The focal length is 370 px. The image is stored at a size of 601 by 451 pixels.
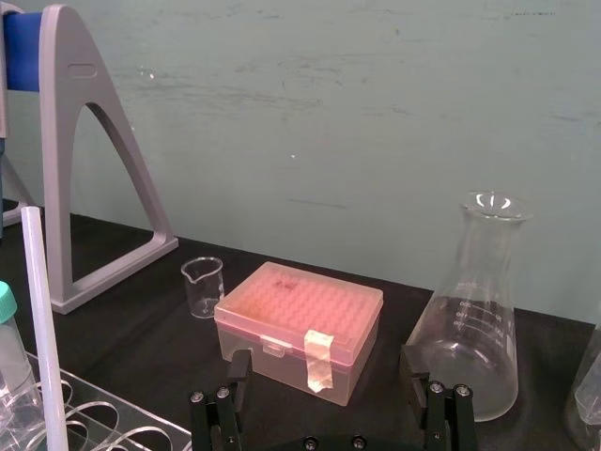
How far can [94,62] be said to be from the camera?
346 millimetres

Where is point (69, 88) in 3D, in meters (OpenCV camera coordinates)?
(-0.212, -0.129, 0.331)

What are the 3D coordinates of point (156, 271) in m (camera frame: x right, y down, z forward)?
(-0.177, 0.047, 0.441)

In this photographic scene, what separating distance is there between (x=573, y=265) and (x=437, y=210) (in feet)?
0.724

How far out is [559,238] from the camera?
566 millimetres

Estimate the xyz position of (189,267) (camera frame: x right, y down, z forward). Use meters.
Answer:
(-0.112, 0.035, 0.362)

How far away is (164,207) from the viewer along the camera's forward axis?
34.79 inches

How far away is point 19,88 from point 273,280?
30.4 cm

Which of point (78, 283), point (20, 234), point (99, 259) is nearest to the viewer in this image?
point (78, 283)

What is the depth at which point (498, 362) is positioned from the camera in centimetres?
26.1

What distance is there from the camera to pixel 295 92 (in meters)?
0.645

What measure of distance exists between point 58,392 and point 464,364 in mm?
247

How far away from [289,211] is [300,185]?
0.065 metres

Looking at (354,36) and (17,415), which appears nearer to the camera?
(17,415)

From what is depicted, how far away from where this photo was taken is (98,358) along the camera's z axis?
0.315m

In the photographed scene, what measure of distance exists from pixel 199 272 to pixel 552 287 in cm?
56.2

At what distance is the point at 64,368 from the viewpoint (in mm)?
305

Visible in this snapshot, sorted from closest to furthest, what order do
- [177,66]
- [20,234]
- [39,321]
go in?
[39,321]
[20,234]
[177,66]

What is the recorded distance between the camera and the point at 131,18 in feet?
2.352

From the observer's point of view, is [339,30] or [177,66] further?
[177,66]

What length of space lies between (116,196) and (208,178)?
30.2 centimetres

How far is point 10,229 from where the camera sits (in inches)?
21.39

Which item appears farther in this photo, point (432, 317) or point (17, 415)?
point (432, 317)
